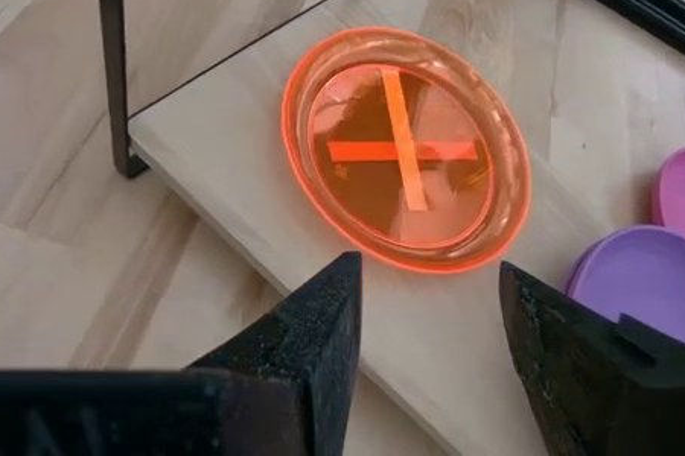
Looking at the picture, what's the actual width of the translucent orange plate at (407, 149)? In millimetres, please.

Best guess: 156 mm.

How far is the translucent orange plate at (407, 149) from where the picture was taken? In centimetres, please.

It's 29.2 cm away.

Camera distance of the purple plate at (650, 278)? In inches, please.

The camera is 12.3 in from the purple plate at (650, 278).

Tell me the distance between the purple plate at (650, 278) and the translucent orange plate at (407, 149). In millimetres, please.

Somewhere around 176 mm.

